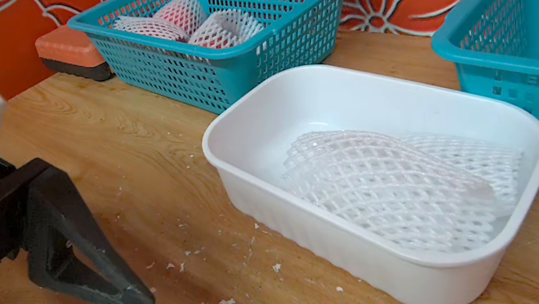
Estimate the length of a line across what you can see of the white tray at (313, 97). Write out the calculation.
Real span ≈ 16.7 cm
Opposite edges: (320, 256), (415, 83)
Span in pixels = √((415 − 320)² + (256 − 83)²) = 197 px
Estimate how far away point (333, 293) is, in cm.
29.4
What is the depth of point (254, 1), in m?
0.68
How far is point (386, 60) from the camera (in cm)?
54.5
